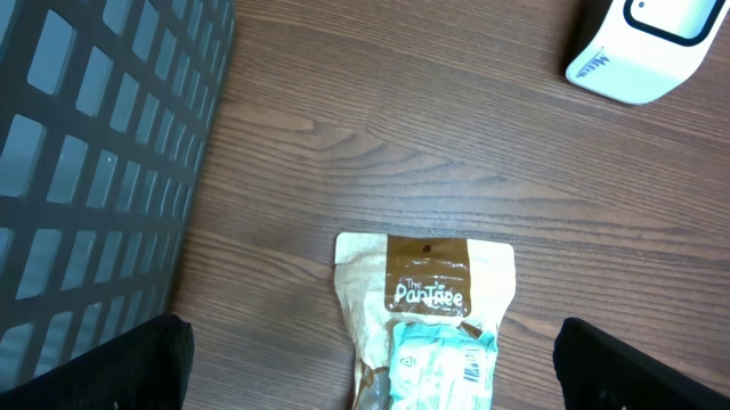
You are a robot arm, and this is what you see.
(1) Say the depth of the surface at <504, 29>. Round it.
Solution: 14 inches
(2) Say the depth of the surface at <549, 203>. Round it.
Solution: 14 inches
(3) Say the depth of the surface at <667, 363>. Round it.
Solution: 13 inches
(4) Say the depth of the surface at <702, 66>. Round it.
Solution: 15 inches
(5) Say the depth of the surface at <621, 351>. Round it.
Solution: 3 inches
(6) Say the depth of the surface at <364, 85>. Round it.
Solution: 14 inches
